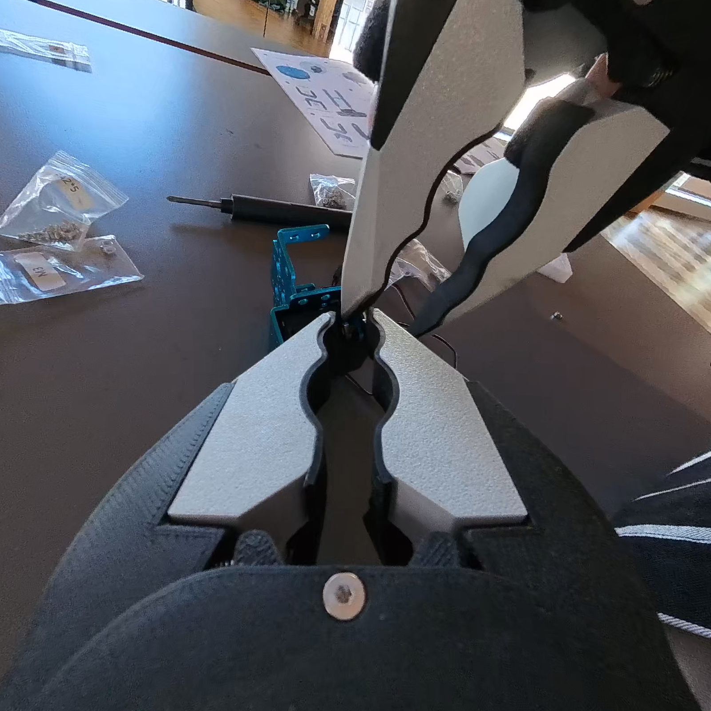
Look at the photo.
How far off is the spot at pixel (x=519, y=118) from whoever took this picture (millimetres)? 2739
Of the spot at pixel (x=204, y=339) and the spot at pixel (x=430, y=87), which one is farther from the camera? spot at pixel (x=204, y=339)
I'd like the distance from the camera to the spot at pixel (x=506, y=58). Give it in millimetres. 84
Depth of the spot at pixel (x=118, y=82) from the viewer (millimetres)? 307
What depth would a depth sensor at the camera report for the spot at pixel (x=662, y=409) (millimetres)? 299
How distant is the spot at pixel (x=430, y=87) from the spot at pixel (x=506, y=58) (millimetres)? 18
